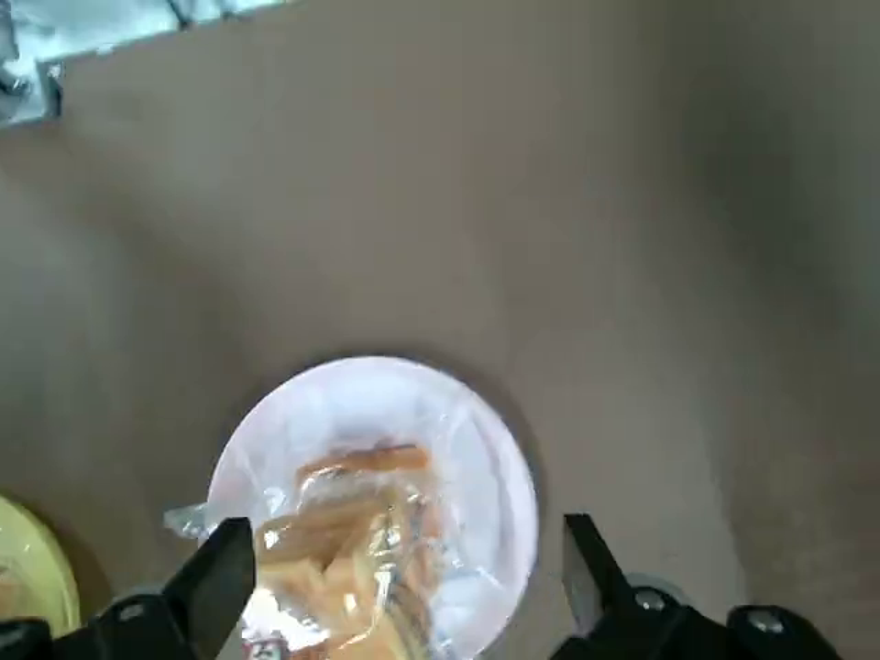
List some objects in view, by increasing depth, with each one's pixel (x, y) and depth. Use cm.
yellow plate: [39, 579], 30.8 cm
white plate: [351, 403], 31.9 cm

